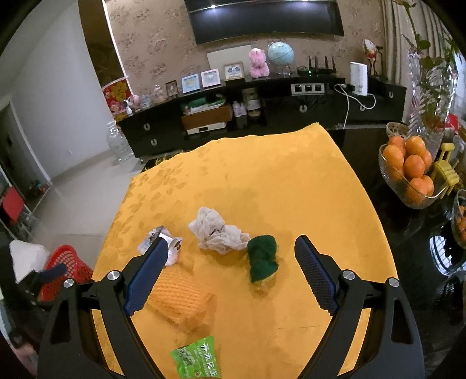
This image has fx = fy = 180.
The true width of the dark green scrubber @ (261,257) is 0.03 m.
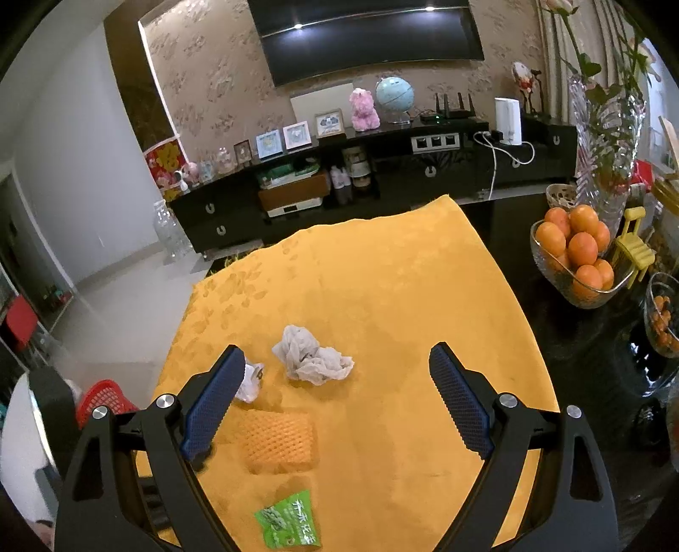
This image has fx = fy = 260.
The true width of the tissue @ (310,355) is 0.05 m.
